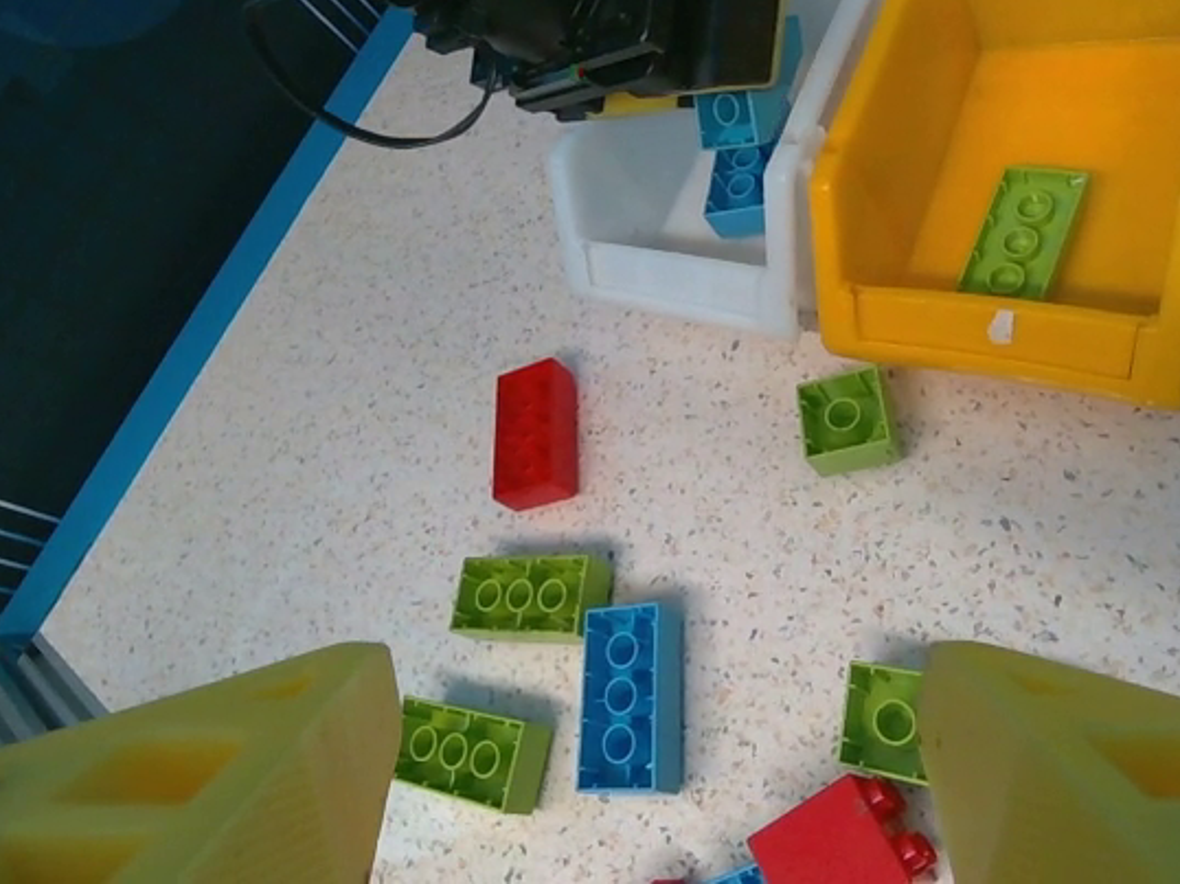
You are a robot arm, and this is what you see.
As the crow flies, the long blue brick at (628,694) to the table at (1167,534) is 18.8 centimeters.
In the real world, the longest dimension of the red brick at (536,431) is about 6.7 centimeters.
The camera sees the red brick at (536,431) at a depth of 38.4 centimeters.
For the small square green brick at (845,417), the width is 3.3 centimeters.
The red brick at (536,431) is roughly 3.8 centimeters across.
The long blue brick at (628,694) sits 31.3 centimeters from the camera.
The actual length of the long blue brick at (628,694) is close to 6.4 centimeters.
